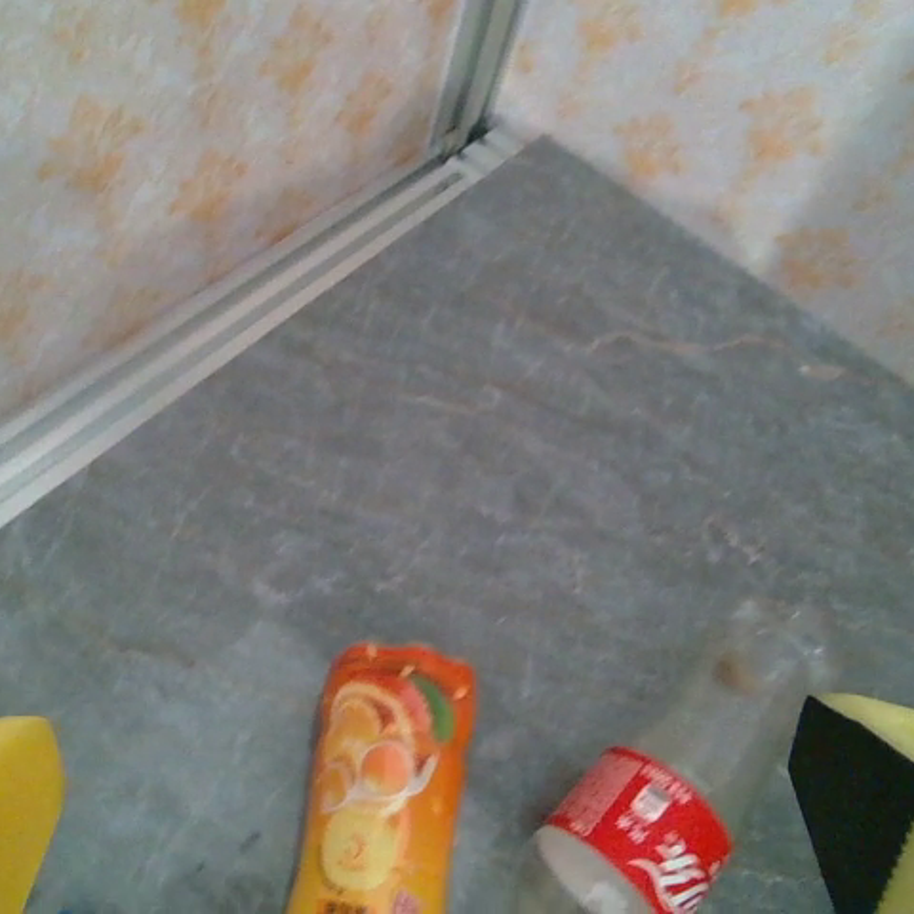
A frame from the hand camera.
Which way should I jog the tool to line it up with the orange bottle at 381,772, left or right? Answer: left
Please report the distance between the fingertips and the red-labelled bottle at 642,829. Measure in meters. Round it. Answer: 0.23
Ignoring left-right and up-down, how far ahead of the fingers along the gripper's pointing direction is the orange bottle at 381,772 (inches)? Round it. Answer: 5
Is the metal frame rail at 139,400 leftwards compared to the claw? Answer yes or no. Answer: yes
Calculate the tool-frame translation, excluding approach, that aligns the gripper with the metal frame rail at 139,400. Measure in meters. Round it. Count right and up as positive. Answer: -0.15, -0.08
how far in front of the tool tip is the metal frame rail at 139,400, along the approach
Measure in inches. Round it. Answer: 12
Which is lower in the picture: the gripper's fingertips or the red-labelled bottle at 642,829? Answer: the red-labelled bottle at 642,829
